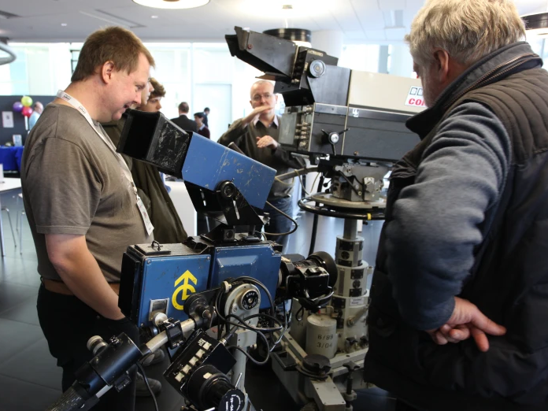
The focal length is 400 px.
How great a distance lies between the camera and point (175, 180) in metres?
3.99

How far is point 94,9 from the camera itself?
19.9 ft

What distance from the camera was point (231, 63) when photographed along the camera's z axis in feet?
33.2

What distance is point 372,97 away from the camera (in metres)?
1.66

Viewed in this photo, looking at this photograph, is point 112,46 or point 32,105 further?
point 32,105

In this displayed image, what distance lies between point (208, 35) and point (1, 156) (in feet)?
16.7

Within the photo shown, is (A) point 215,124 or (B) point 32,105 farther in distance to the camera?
(A) point 215,124

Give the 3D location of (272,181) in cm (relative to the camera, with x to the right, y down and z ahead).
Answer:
(0, -5, 89)

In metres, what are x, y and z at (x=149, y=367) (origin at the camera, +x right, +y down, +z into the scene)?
(-0.71, 0.92, 2.26)

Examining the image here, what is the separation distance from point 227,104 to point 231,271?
10.1 meters

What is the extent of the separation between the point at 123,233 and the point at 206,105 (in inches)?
388

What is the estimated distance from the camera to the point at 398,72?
29.4 ft

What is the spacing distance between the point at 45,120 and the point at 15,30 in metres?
8.74

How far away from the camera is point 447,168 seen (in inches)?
27.0

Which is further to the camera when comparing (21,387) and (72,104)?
(21,387)

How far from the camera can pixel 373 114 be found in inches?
65.2

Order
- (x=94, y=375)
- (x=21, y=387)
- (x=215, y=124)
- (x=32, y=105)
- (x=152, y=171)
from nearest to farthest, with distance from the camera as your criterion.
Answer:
(x=94, y=375)
(x=152, y=171)
(x=21, y=387)
(x=32, y=105)
(x=215, y=124)

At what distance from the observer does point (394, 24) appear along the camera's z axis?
21.4 ft

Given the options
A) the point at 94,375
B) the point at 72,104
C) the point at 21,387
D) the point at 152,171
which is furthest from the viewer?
the point at 21,387

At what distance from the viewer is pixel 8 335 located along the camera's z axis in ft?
8.18

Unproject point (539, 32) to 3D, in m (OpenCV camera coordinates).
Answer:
(2.38, -1.55, 3.66)

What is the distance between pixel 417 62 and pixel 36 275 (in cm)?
361

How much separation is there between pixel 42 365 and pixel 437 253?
2.34 m
